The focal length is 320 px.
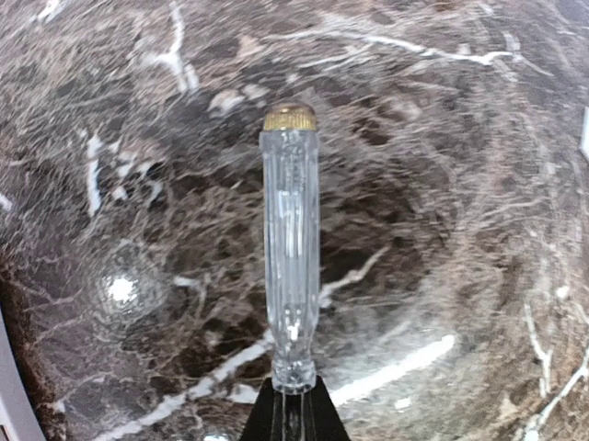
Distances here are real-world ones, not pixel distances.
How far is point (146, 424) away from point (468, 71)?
259mm

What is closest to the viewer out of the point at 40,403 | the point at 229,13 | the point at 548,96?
the point at 40,403

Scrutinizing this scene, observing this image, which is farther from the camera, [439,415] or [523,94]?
[523,94]

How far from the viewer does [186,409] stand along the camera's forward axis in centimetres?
11.4

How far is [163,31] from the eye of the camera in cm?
14.2

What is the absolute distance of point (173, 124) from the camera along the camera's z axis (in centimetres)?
13.3

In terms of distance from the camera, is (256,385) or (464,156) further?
(464,156)

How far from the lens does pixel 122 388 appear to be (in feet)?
0.367

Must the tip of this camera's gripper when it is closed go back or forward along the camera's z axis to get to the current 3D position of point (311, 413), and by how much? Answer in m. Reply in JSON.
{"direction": "back", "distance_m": 0.024}

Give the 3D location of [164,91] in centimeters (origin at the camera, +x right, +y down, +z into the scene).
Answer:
(-5.9, -6.3, 13.6)

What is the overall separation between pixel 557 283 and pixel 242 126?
20.4 cm

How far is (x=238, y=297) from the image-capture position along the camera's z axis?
0.408 feet

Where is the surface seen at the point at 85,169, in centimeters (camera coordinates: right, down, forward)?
(-9.4, -2.4, 12.6)

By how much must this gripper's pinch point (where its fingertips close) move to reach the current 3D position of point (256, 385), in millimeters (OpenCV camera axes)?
(-15, 14, 27)

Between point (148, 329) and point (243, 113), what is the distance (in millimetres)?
104

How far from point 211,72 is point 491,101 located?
16.5cm

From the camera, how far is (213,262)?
12.6 centimetres

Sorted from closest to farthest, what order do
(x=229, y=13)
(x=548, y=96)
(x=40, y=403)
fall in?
(x=40, y=403)
(x=229, y=13)
(x=548, y=96)

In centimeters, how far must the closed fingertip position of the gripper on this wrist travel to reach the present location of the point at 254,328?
3.6

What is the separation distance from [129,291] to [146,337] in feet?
0.068

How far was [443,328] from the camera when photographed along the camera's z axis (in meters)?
0.131

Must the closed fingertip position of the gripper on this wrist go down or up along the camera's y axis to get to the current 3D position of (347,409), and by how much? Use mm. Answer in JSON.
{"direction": "down", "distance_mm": 29}

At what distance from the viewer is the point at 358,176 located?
138 mm

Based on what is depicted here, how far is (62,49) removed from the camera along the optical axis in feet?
0.441

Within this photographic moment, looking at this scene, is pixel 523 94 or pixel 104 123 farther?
pixel 523 94

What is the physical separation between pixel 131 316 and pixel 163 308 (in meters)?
0.015

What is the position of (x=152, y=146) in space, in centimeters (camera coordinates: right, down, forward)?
(-6.1, -3.4, 13.1)
